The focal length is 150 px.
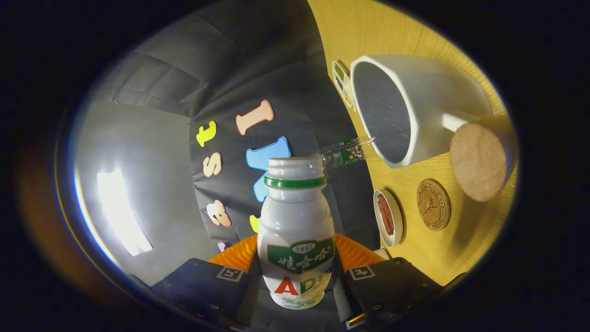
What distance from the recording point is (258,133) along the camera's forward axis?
0.854 meters

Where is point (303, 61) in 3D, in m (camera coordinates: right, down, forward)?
(0.028, -0.838, 0.741)

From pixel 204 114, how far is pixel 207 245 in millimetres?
1357

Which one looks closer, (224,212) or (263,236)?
(263,236)

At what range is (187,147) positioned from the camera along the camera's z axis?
1.218 metres

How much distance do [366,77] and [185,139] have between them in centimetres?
170.5

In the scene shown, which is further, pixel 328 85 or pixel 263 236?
pixel 328 85

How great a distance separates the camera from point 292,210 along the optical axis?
87 mm

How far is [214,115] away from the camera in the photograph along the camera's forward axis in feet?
3.334

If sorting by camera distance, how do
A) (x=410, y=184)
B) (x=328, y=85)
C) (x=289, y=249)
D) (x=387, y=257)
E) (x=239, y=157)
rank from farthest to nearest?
1. (x=239, y=157)
2. (x=328, y=85)
3. (x=387, y=257)
4. (x=410, y=184)
5. (x=289, y=249)

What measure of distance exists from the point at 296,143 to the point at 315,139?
10.5 cm

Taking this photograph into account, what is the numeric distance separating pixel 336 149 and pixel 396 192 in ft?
0.612

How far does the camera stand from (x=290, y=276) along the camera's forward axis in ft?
0.271

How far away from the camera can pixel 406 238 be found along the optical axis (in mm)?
241

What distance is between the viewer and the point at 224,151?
0.946 m

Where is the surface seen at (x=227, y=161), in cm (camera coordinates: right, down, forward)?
(-48.6, -8.3, 93.3)

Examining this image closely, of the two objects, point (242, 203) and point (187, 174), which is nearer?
point (242, 203)

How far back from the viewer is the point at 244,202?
869mm

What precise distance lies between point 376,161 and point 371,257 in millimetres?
383

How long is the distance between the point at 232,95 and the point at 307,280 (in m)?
1.228

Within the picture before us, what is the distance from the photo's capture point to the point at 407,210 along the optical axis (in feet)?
0.787

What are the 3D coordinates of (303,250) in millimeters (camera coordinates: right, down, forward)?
(3, 55, 82)

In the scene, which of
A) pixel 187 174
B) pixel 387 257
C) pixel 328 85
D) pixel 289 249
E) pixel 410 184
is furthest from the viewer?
pixel 187 174
